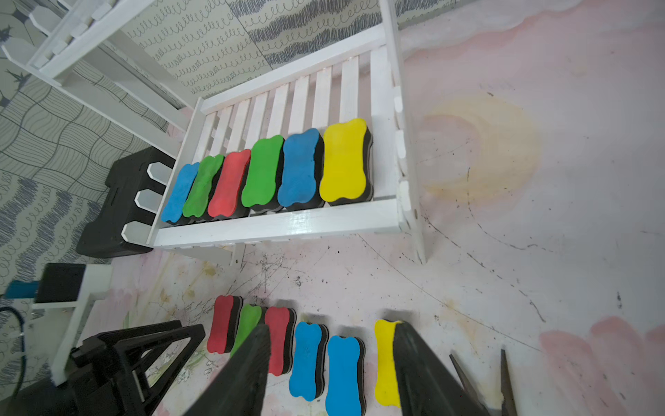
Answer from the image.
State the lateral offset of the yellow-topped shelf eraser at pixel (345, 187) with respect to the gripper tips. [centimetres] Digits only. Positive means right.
1.1
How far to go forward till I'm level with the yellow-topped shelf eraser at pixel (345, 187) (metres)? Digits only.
0.101
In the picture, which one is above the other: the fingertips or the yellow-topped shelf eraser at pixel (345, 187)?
The yellow-topped shelf eraser at pixel (345, 187).
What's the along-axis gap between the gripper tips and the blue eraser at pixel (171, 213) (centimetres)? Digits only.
16.4
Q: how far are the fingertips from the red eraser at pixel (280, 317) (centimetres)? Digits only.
23.6
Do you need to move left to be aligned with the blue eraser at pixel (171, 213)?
Yes.
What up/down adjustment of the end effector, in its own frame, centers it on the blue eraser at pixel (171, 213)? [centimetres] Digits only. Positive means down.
3.7
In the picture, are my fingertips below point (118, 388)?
No.
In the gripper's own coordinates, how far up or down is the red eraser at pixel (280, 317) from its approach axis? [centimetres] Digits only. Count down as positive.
17.2
